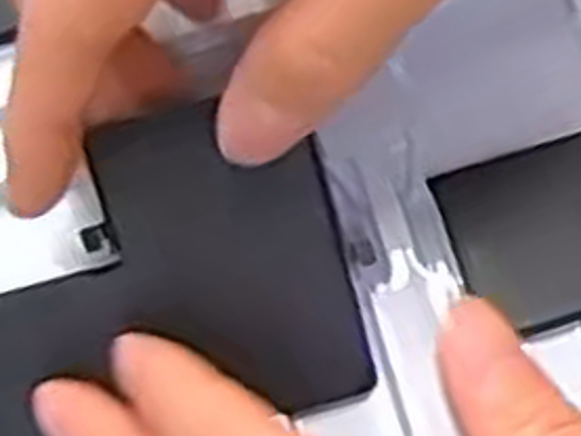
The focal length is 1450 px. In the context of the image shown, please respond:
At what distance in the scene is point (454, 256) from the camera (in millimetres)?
300

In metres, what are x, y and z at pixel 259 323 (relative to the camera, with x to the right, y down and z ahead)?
(-0.006, 0.022, 0.297)

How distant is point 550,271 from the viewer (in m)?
0.294

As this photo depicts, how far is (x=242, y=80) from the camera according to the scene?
0.265 m

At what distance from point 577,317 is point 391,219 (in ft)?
0.145

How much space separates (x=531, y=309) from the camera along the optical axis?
290 millimetres

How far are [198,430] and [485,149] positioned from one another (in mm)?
98

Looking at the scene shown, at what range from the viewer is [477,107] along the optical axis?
312 mm

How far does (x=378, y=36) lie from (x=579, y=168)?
0.227ft

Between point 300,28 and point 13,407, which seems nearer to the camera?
point 300,28

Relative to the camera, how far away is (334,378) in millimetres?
294

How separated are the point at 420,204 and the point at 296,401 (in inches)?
1.92

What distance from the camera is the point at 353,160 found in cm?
30.7

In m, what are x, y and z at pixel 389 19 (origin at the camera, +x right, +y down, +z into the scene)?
(0.017, -0.034, 0.251)

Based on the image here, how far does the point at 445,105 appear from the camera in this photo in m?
0.311

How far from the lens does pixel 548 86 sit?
0.313 m

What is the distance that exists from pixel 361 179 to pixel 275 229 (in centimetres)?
2.2

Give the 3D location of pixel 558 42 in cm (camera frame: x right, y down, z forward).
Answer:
(5.9, -3.8, 31.5)

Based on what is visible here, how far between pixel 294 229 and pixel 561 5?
0.256 ft
